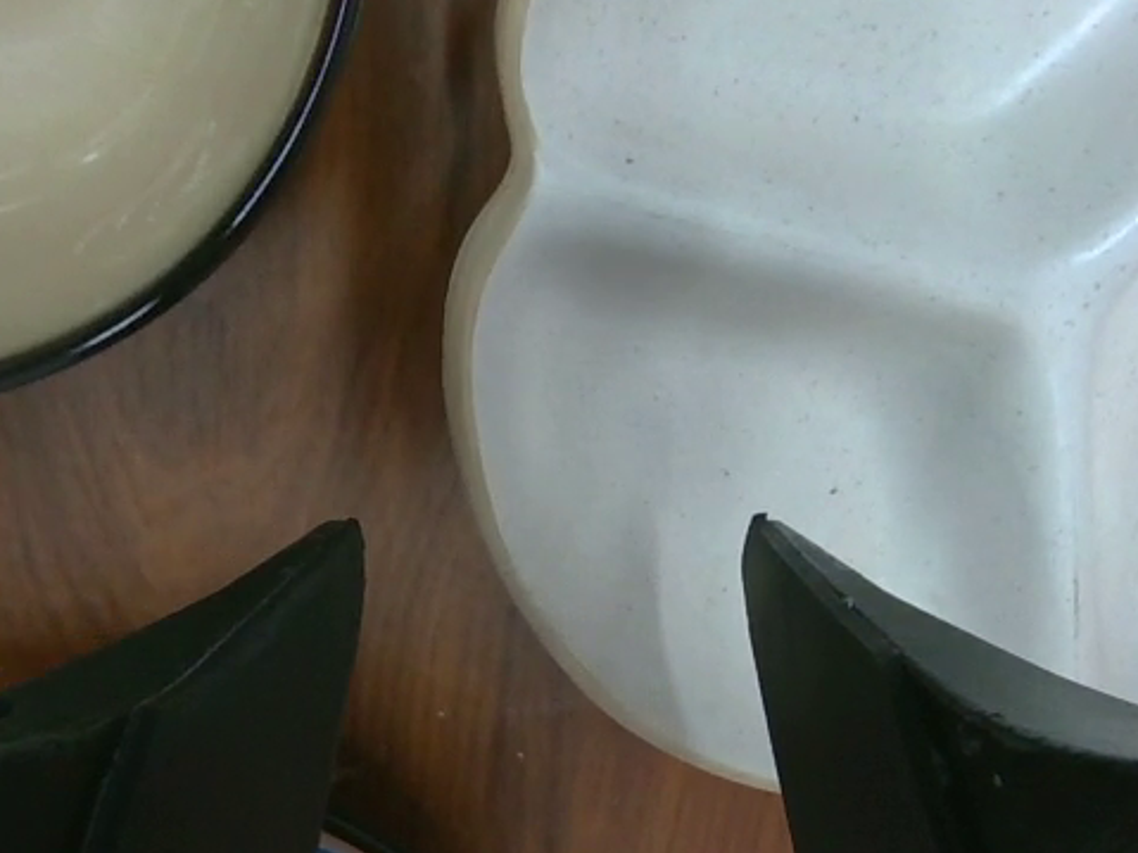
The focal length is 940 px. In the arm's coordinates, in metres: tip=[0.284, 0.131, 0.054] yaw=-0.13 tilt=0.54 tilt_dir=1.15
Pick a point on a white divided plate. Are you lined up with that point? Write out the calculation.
White divided plate: pixel (849, 269)
Spot straight below the gripper: (538, 505)
Offset right in the image ≈ 0.052 m
Offset up in the image ≈ 0.039 m
Image right, in the arm's axes = (cos(yaw), sin(yaw)) = (cos(-0.13), sin(-0.13)) = (0.992, -0.130)
Image up, in the arm's axes = (-sin(yaw), cos(yaw)) = (0.130, 0.992)
Move = offset right * image right + offset up * image up = 0.052 * (0.992, -0.130) + 0.039 * (0.130, 0.992) = (0.057, 0.032) m
Target = tip + move = (0.284, 0.131) + (0.057, 0.032) = (0.341, 0.163) m
Length of the move = sqrt(0.057^2 + 0.032^2) = 0.065 m
Lined up (within 0.02 m)? 0.065 >= 0.02, so no
